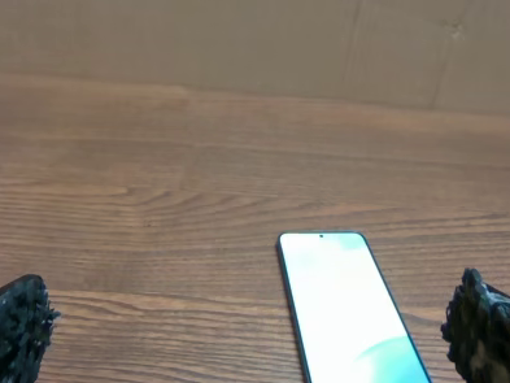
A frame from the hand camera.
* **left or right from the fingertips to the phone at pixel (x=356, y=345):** Right
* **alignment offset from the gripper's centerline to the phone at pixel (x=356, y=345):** Right by 6 centimeters, down by 16 centimeters
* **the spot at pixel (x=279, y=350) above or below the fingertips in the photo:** Below
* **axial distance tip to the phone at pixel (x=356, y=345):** 12 centimeters
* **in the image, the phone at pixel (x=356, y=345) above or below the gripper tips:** Below
